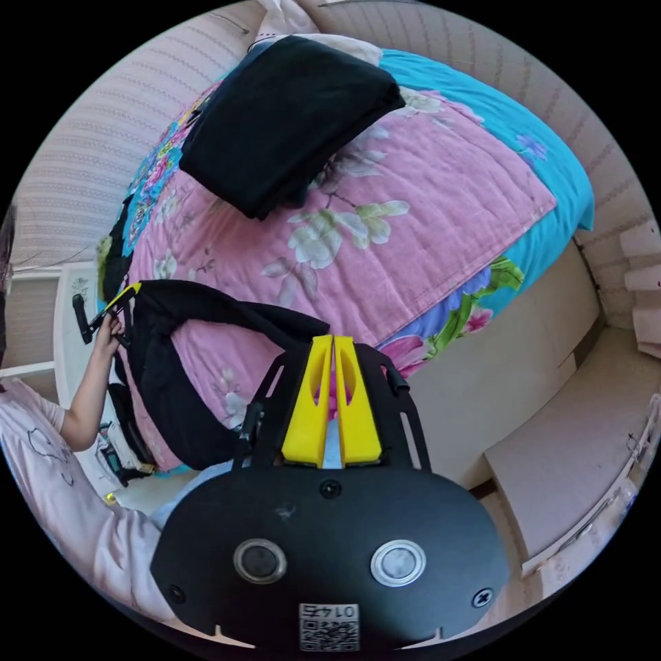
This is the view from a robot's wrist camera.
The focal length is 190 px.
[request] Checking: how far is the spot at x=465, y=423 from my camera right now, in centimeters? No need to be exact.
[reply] approx. 68 centimeters
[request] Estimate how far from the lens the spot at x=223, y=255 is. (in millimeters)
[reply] approx. 330 millimeters
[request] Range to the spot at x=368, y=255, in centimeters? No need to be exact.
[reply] approx. 25 centimeters
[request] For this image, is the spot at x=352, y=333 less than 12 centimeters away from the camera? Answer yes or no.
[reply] no
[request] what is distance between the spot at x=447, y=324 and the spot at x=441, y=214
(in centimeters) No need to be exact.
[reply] approx. 15 centimeters
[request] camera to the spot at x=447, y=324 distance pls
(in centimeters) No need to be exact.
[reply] approx. 25 centimeters
